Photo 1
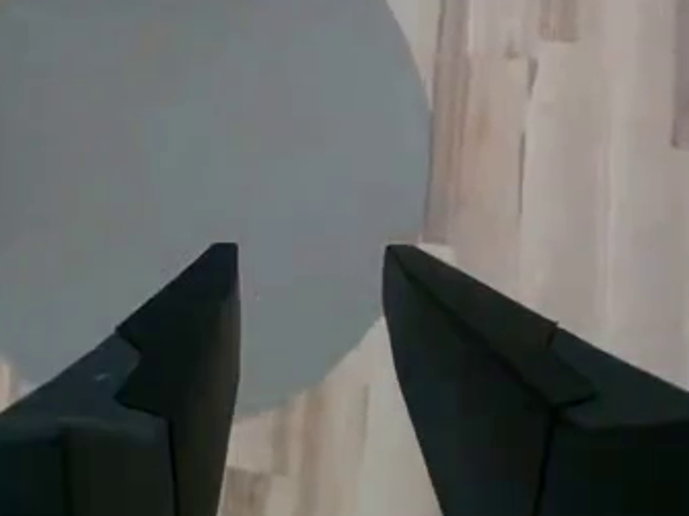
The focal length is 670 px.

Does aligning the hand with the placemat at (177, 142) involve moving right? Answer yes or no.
No.
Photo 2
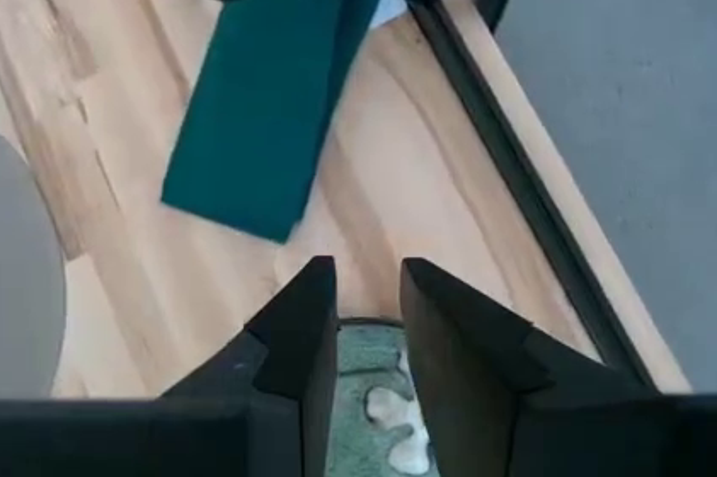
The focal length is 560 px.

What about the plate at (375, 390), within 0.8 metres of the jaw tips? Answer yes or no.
Yes.
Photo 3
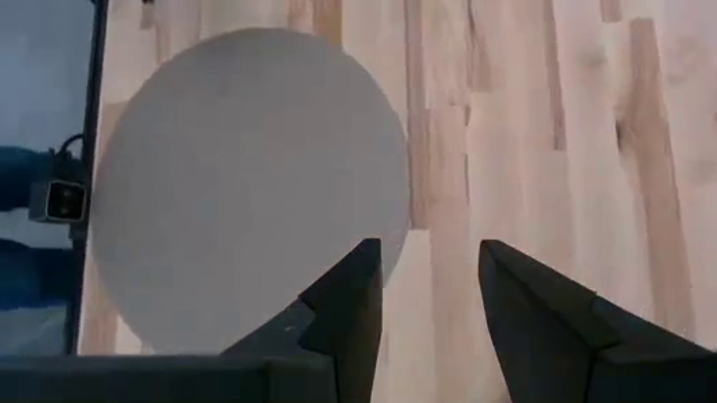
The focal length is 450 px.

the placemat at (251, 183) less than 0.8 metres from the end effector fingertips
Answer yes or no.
Yes.
